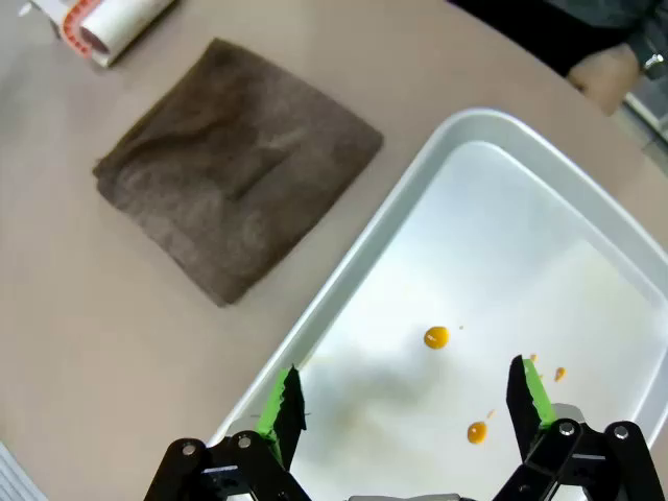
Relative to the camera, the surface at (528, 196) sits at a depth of 25.5 cm.
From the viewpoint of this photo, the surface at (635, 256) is 24.0 cm away.
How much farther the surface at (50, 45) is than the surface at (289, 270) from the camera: 4.8 cm.
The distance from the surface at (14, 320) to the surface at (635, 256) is 52.8 cm.
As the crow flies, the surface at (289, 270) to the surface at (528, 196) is 18.3 cm.
